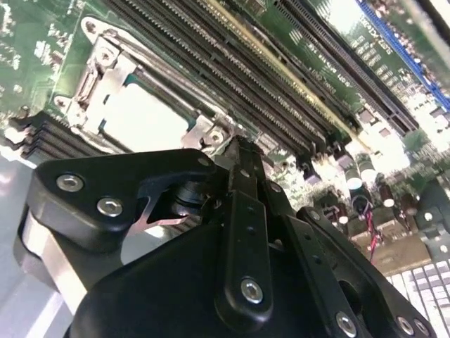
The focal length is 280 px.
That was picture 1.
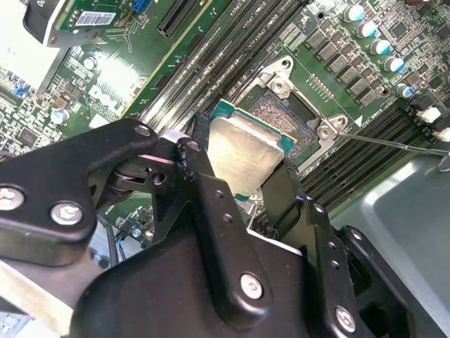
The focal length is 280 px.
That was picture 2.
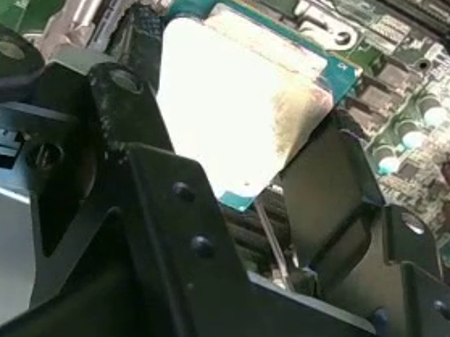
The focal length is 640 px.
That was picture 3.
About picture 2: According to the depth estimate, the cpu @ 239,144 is 14 centimetres from the camera.
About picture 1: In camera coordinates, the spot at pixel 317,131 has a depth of 15 centimetres.
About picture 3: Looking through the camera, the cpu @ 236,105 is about 15 centimetres away.
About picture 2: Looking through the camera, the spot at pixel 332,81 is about 18 centimetres away.
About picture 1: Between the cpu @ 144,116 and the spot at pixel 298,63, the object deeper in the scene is the cpu @ 144,116.
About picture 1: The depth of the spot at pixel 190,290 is 6 centimetres.
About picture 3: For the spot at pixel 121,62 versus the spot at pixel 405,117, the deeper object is the spot at pixel 405,117.
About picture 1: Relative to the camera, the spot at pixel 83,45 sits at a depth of 14 centimetres.
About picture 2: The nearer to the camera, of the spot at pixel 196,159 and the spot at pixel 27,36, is the spot at pixel 196,159.
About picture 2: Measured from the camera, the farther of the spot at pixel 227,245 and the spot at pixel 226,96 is the spot at pixel 226,96.
